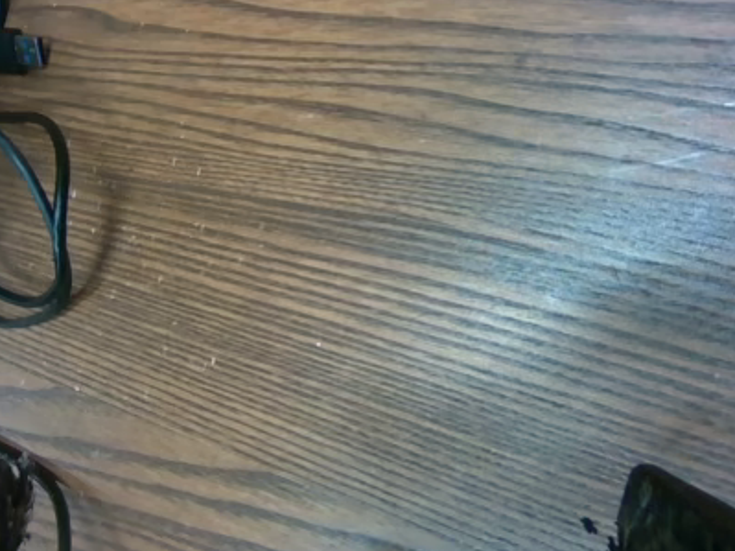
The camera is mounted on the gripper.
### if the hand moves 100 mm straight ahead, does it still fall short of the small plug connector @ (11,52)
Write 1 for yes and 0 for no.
1

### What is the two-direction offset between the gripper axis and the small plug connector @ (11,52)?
5.7 in to the left, then 2.0 in up

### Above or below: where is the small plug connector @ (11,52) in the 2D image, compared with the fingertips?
above

